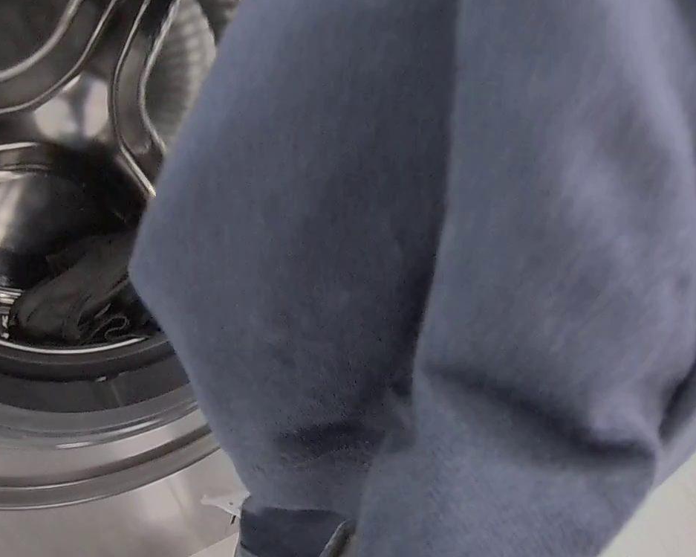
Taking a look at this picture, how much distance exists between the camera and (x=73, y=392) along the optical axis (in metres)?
0.242

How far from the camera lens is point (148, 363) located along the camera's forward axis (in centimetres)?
29.8

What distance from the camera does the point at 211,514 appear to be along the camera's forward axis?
1.268ft

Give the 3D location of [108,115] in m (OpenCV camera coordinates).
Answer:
(-0.259, -0.179, 0.368)

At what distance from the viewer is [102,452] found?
24.4 centimetres

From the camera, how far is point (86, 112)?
1.174 ft

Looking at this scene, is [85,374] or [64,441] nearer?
[64,441]

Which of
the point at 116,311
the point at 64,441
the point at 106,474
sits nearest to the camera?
the point at 64,441

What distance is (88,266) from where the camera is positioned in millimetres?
331

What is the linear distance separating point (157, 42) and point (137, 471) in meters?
0.432

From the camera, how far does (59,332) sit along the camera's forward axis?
0.966 feet

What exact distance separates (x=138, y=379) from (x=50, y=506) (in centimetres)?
12.4

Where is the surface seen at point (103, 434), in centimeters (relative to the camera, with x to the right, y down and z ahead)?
(-17.7, 10.7, 23.6)

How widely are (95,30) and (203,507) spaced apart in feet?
1.685

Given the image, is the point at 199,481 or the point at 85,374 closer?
the point at 85,374

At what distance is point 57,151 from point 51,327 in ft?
0.661

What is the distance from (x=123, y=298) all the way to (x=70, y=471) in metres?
0.156

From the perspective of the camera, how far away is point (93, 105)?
360 millimetres

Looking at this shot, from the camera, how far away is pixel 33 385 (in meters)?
0.223

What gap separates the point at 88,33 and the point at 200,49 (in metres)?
0.137

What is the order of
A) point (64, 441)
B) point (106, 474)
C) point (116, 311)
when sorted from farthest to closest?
point (116, 311), point (106, 474), point (64, 441)

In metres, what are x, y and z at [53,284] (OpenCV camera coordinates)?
(-0.281, 0.000, 0.320)

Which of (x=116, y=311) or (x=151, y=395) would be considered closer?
(x=151, y=395)
